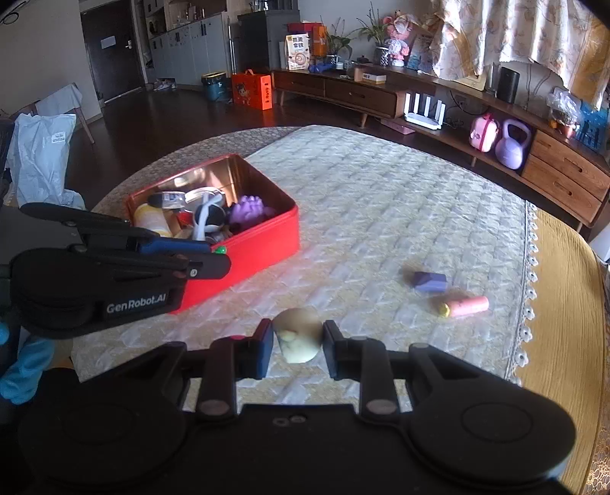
purple block pixel ... x=430, y=282
the surface at x=272, y=81 or the surface at x=144, y=92 farther away ... the surface at x=144, y=92
pink tube (x, y) ... x=463, y=305
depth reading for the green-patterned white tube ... no green-patterned white tube in view
pixel of the red box ... x=263, y=244
